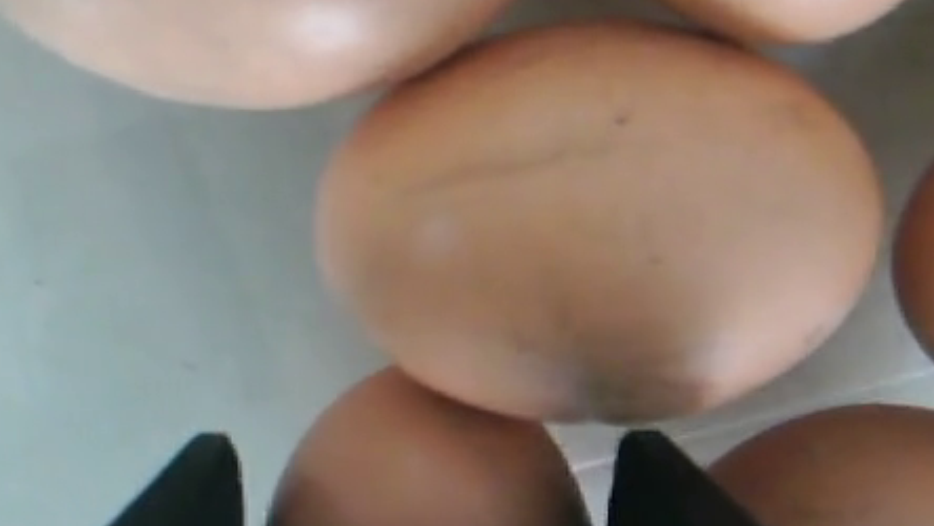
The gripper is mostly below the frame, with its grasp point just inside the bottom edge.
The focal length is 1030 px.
Q1. To grab the speckled brown egg @ (907,506), do I steer left or right?
A1. right

Q2. Can you tell how far the speckled brown egg @ (907,506) is from the camera? [cm] Number only.
A2. 10.8

